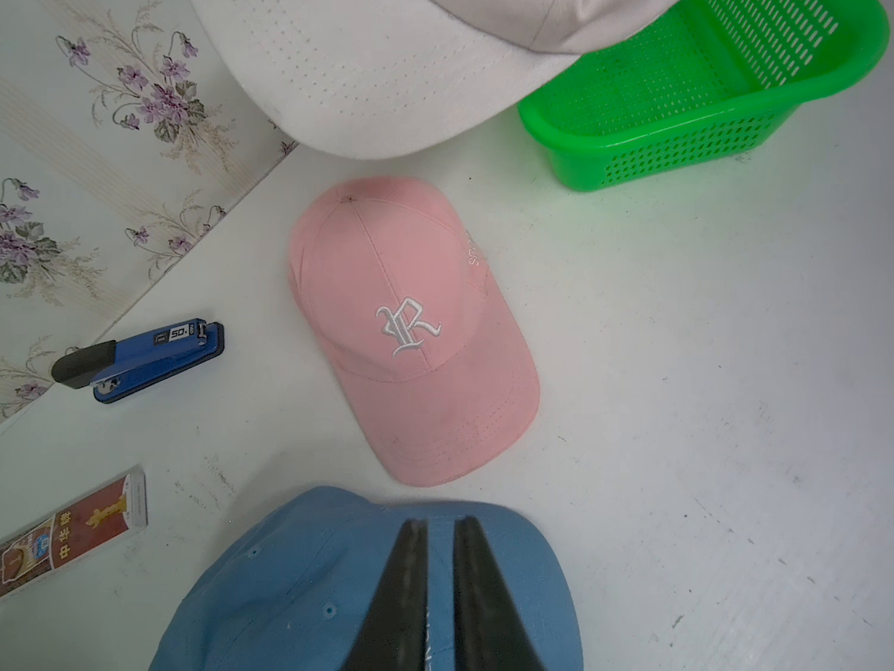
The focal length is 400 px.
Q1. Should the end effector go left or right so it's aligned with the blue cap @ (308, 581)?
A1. Left, no doubt.

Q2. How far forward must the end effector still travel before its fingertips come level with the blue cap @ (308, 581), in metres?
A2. About 0.081 metres.

